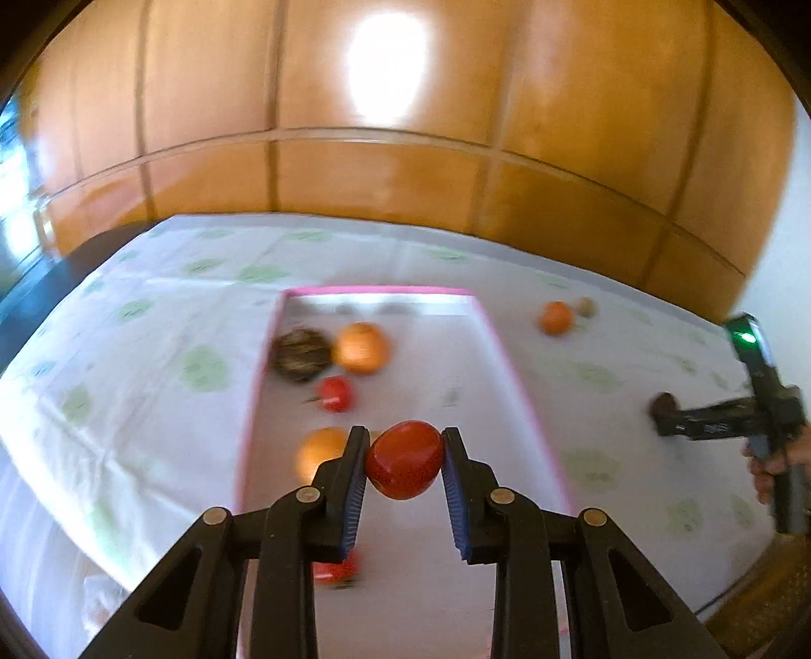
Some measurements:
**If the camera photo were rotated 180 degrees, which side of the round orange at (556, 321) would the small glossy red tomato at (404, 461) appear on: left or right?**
right

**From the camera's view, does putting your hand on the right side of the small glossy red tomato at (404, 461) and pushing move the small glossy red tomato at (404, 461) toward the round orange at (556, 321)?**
no

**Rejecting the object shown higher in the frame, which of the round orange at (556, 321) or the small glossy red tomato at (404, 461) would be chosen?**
the small glossy red tomato

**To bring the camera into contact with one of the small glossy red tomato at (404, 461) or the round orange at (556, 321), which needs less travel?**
the small glossy red tomato

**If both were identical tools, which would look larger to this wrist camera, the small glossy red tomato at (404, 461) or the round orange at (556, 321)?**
the small glossy red tomato

